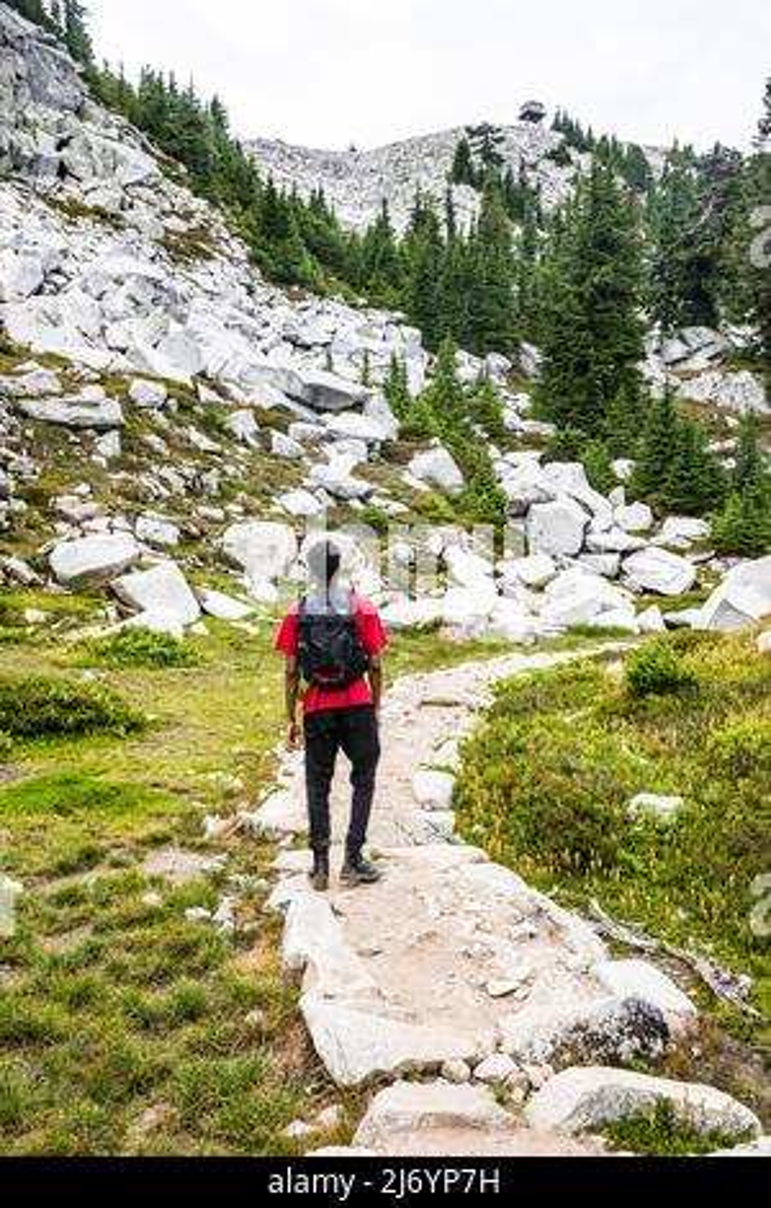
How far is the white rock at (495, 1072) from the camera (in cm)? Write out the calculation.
Endpoints: (473, 1072), (518, 1072)
True span ~ 23.7 cm
Span in pixels = 518 - 473 = 45 px
Focal length ~ 840 px
Distance from the camera = focal length * true span / span in pixels = 840 * 23.7 / 45 = 442.4 cm
